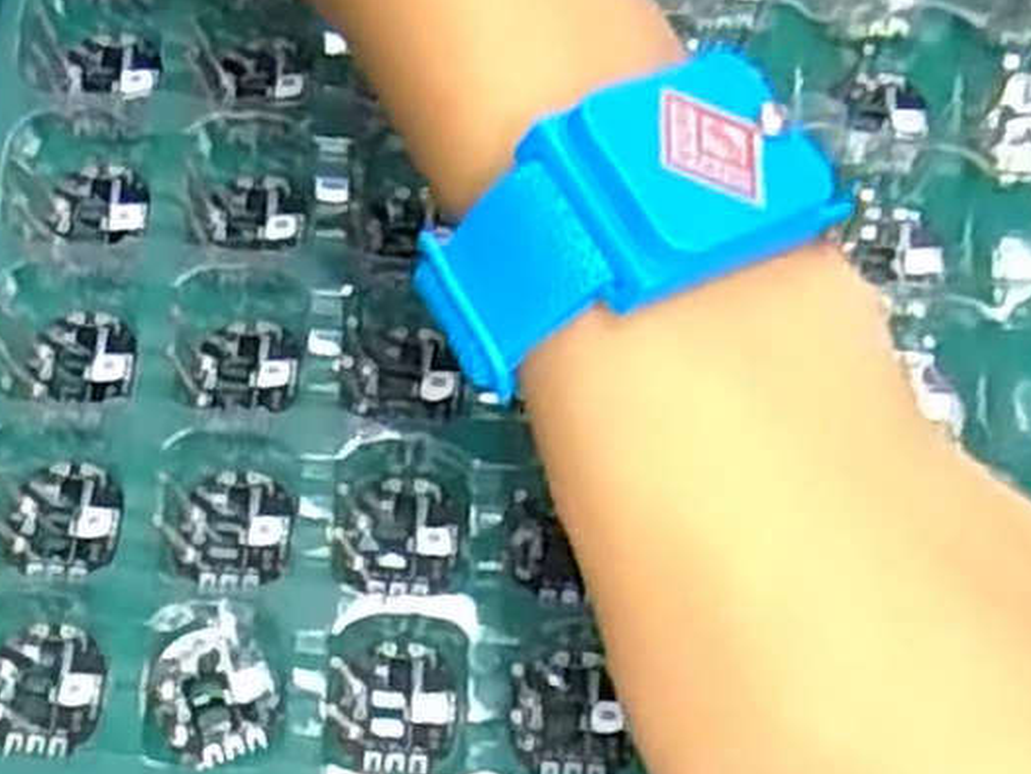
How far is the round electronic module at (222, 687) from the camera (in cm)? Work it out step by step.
Edges: (216, 605), (215, 770)
True span: about 3.0 cm
Span in the image = sqrt((216 - 215)^2 + (770 - 605)^2) = 165 px
Focal length: about 1420 px
Distance from the camera = focal length * true span / span in the image = 1420 * 3.0 / 165 = 25.8 cm
